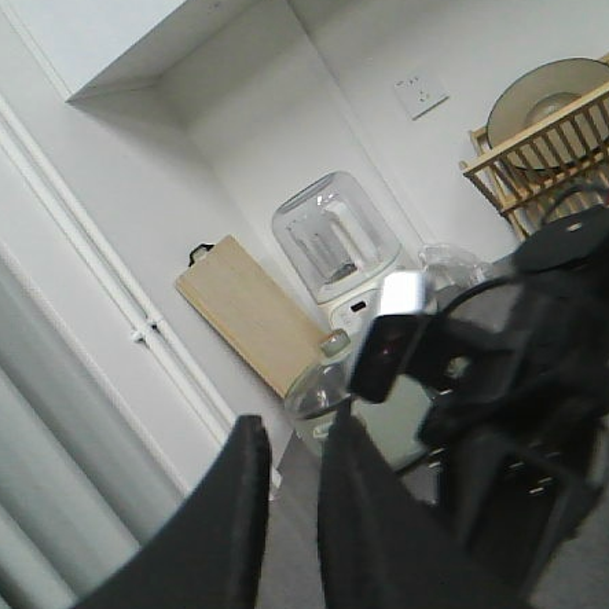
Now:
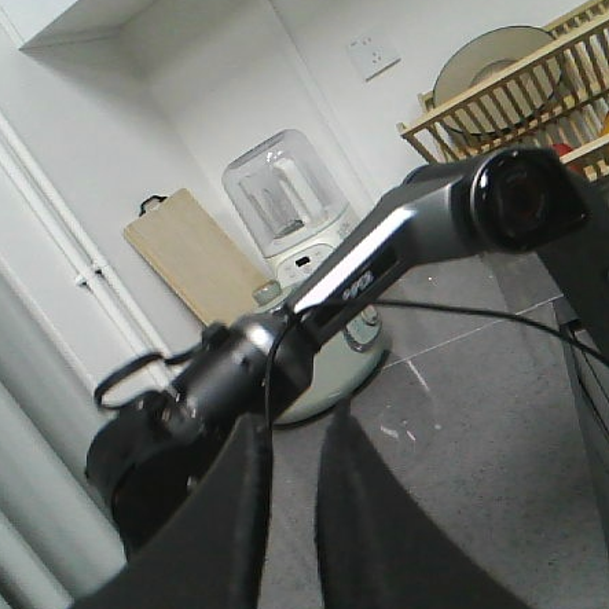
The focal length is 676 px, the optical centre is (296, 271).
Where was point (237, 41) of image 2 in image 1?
[279, 86]
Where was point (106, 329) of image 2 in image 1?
[164, 387]
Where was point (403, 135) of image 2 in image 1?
[465, 173]
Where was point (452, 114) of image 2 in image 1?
[517, 151]
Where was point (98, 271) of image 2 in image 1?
[153, 326]
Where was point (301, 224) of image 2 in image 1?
[354, 268]
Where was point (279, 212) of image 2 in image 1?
[329, 256]
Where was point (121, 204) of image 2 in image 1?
[171, 255]
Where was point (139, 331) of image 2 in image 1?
[199, 390]
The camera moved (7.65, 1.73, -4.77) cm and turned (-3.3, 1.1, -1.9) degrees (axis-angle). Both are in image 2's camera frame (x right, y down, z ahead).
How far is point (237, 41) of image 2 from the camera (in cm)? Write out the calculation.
Same point in image 1: (279, 86)
Lens distortion: small
With the camera's turn undone = (279, 86) rotated by (3.3, -1.1, 1.9) degrees = (272, 43)
Shift in x = 272 - 237 = 35 px
Pixels from centre = 272 - 296 = -24 px
Depth = (focal length * move right - pixels from centre * move ahead) / shift = (676 * 7.65 - (-24) * (-4.77)) / 35 = (5171.4 - 114.48) / 35 = 5056.92 / 35 = 144.5 cm
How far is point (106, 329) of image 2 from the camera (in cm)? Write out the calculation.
Same point in image 1: (164, 387)
Lens distortion: small
With the camera's turn undone = (164, 387) rotated by (3.3, -1.1, 1.9) degrees = (148, 343)
Shift in x = 148 - 106 = 42 px
Pixels from centre = 148 - 296 = -148 px
Depth = (focal length * move right - pixels from centre * move ahead) / shift = (676 * 7.65 - (-148) * (-4.77)) / 42 = (5171.4 - 705.96) / 42 = 4465.44 / 42 = 106.3 cm
